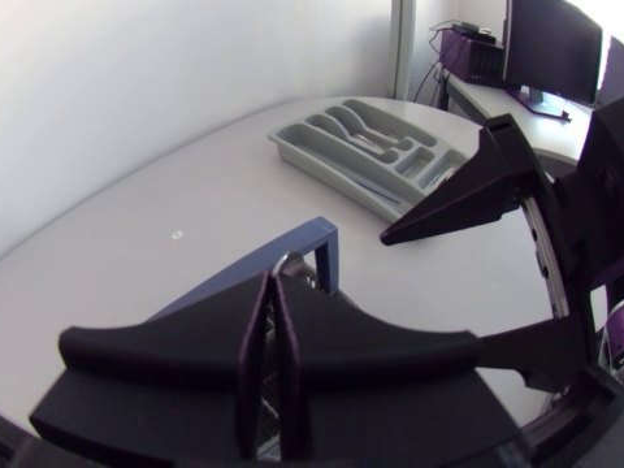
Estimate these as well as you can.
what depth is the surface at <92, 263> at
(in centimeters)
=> Its depth is about 41 cm.
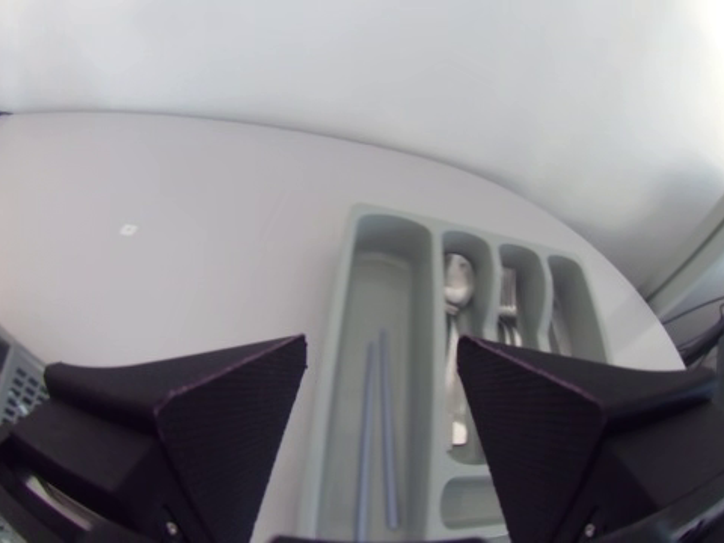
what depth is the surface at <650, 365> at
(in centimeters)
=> Its depth is about 34 cm.
